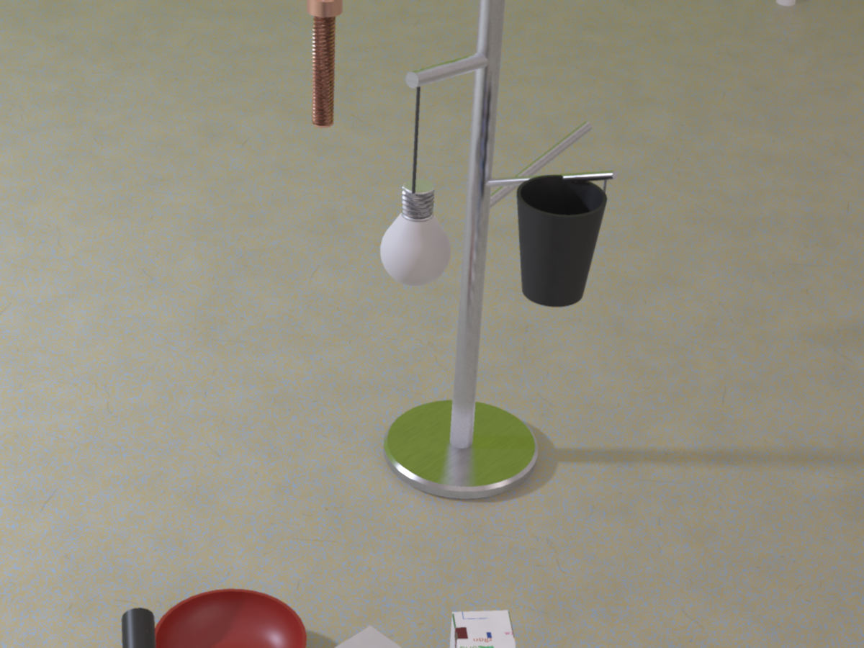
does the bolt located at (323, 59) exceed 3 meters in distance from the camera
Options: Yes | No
No

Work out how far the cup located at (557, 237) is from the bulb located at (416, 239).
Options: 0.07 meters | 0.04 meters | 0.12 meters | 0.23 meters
0.12 meters

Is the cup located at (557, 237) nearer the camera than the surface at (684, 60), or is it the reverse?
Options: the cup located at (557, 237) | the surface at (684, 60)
the cup located at (557, 237)

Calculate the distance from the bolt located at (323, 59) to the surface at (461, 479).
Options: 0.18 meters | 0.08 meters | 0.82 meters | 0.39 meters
0.39 meters

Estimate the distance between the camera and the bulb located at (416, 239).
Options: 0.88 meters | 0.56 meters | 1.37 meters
1.37 meters

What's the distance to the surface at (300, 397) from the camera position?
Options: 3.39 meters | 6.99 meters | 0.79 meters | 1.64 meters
1.64 meters

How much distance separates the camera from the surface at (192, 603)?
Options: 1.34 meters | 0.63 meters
1.34 meters

